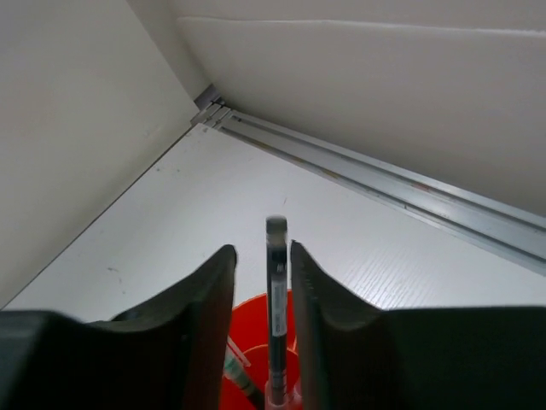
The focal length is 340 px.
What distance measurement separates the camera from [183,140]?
58.0cm

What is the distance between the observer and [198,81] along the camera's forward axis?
0.606 metres

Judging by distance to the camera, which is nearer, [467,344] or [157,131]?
[467,344]

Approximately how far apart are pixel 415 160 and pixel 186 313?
0.375m

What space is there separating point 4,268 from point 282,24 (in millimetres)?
521

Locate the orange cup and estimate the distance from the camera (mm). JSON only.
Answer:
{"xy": [255, 330], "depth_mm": 252}

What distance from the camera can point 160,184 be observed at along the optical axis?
531 mm

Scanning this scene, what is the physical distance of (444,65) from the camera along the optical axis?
0.280 meters

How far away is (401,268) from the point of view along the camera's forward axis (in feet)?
1.027

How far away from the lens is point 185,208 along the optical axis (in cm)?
47.5

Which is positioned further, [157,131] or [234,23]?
[157,131]

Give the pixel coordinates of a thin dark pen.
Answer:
[275, 290]

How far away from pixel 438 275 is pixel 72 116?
0.507 meters

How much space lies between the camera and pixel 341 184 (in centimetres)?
41.9

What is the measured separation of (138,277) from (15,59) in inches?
12.14

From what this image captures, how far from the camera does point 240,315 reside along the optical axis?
24.7cm

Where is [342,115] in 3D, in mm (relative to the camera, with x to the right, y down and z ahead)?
(86, -116, 426)

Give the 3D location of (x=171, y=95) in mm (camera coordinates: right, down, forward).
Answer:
(-173, -189, 566)

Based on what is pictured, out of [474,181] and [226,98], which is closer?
[474,181]
